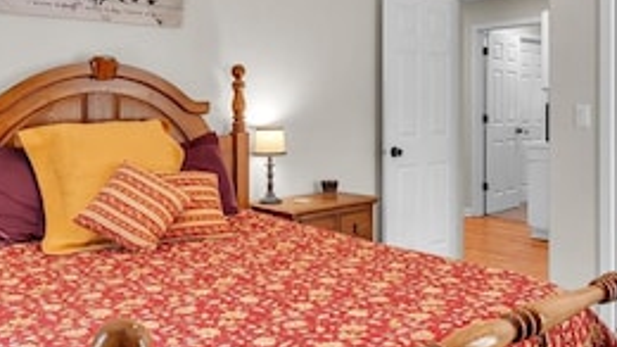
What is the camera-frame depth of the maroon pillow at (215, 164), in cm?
321.5
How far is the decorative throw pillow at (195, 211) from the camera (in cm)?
280.9
